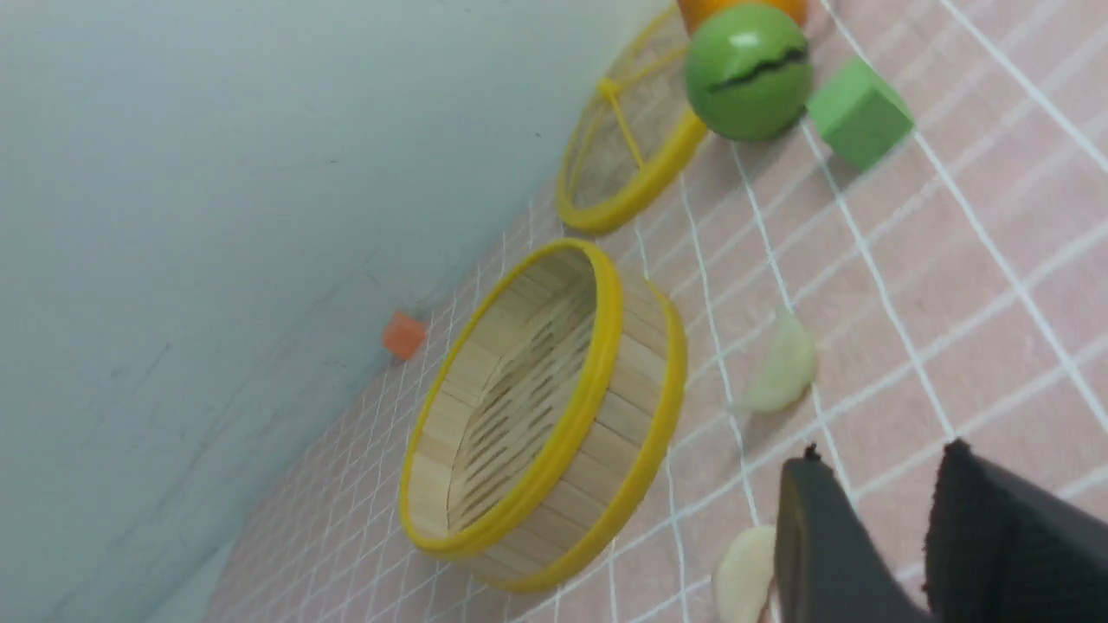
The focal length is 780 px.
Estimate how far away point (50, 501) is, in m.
0.985
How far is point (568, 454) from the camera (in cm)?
41.6
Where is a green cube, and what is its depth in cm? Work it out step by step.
Pixel: (859, 113)
Opposite edges: (827, 84), (892, 148)
Apparent span = √((892 - 827)² + (148 - 84)²) = 91 px
Physical span ≈ 4.7 cm
Depth = focal length · physical span / apparent span = 780 · 4.7 / 91 = 40.3 cm
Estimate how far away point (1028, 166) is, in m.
0.331
